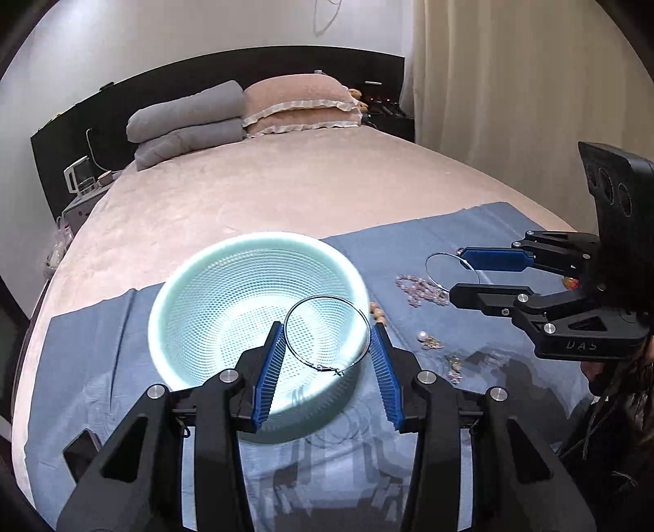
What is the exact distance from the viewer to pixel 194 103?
0.927 meters

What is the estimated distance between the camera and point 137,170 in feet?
3.051

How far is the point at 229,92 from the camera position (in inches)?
39.31

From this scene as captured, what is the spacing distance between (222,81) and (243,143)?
2.059ft

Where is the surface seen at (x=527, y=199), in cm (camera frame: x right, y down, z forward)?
(70.1, -23.0, 63.9)

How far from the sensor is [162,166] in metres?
0.910

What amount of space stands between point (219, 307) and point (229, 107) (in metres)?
1.168

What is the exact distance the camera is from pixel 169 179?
759 mm

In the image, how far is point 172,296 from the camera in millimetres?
243

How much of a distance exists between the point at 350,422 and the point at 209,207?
0.532 meters

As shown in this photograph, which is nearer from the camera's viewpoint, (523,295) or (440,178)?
(523,295)

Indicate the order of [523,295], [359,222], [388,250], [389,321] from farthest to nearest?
[359,222] > [388,250] > [389,321] > [523,295]

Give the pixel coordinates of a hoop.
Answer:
(327,330)

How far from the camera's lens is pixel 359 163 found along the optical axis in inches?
29.64

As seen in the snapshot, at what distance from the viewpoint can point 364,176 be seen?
0.662 meters

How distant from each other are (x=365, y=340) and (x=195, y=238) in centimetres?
39.7

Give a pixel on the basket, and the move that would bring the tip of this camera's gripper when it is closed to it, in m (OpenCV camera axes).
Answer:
[196, 287], offset (-0.155, -0.009, 0.145)

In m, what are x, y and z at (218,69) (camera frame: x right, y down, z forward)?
(-0.668, -1.217, 1.100)

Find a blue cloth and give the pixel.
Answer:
(102, 340)

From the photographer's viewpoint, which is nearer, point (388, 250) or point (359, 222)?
point (388, 250)
